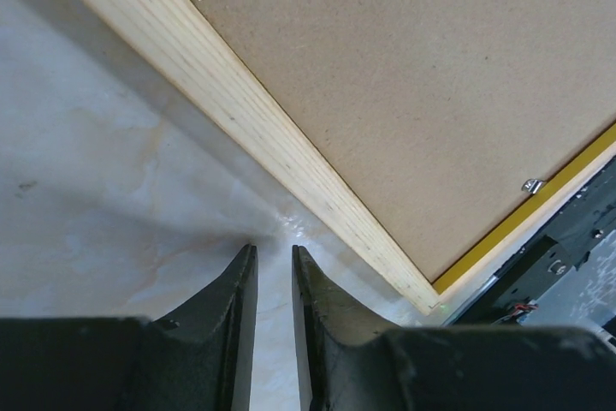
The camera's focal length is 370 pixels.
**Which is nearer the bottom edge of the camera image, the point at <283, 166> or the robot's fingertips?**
The robot's fingertips are nearer the bottom of the camera image than the point at <283, 166>.

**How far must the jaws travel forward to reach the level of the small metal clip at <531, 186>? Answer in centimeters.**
Roughly 6.1 cm ahead of the tips.

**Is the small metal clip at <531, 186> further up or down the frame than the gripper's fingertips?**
The small metal clip at <531, 186> is further up in the frame.

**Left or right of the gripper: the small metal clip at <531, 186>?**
Right for the small metal clip at <531, 186>.

